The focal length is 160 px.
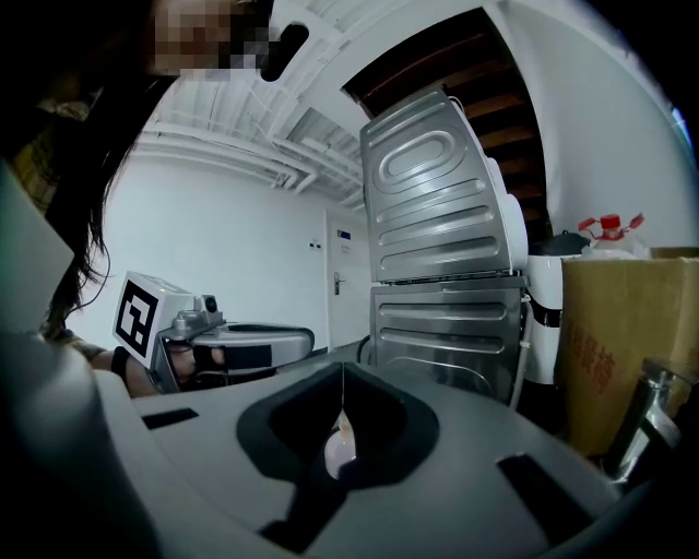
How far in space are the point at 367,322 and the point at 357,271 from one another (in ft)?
2.87

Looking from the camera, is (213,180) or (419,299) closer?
(419,299)

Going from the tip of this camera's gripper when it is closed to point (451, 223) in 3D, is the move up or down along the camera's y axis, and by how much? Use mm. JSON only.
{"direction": "up", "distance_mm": 227}

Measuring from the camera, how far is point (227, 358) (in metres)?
0.11

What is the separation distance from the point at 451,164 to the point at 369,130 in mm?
482

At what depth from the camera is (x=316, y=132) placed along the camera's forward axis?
1.41 meters

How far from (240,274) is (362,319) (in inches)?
73.25

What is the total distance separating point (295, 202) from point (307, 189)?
12.81 inches

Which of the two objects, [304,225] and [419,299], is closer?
[419,299]

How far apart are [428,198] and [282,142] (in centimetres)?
155.3

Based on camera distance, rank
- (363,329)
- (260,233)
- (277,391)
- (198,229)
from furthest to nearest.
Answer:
(363,329) → (260,233) → (198,229) → (277,391)

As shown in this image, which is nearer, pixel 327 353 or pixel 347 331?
pixel 327 353

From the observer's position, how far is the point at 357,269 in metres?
2.67

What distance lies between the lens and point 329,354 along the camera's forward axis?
2.12m

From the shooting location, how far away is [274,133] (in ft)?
3.65

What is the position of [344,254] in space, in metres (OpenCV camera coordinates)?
(-0.046, -0.410, 2.507)

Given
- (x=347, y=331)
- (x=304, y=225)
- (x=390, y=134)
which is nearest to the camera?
(x=390, y=134)

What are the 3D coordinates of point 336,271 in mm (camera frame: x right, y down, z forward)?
(-154, -150, 2372)

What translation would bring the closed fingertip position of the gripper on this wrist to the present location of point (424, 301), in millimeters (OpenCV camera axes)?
(250, 11, 388)

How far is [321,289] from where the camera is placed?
2.16 meters

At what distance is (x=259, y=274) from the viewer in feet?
5.35

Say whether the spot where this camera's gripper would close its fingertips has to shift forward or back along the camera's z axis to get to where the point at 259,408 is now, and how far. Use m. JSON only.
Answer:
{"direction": "back", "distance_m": 0.056}

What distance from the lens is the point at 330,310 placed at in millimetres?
2232

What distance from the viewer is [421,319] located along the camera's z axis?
0.50m

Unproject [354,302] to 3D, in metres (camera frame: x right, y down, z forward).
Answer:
(0.106, 0.331, 2.550)

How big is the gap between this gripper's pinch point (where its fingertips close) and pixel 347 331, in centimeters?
240.5

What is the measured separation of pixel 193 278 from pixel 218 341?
5.544 feet
